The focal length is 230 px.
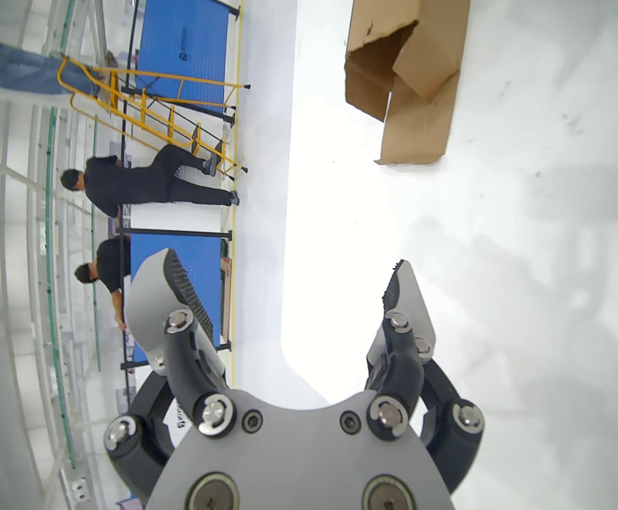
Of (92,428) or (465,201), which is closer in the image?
(465,201)

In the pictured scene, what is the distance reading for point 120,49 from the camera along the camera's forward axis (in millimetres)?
4216

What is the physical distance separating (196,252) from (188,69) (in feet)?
6.745

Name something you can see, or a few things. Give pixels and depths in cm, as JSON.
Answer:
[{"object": "carton", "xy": [410, 82], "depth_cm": 21.0}]

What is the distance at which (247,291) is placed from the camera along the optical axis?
7.929 feet

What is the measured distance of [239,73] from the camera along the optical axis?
8.619 ft

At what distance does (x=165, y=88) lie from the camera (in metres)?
2.318

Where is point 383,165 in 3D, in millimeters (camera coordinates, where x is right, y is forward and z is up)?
(103, 285, 118)

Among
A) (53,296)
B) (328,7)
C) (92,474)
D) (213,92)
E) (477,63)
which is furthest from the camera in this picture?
(53,296)

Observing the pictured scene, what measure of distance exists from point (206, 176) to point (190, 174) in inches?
6.68

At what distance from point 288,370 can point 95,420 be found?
4892mm

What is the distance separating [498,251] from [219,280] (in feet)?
9.471

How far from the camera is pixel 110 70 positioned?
179.0 cm

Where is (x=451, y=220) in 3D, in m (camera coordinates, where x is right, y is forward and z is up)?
(0.148, 0.222, 0.040)

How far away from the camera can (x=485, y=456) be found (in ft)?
0.633

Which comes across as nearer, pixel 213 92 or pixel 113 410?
pixel 213 92

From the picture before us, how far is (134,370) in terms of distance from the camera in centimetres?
231.9

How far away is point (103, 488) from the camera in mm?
3676
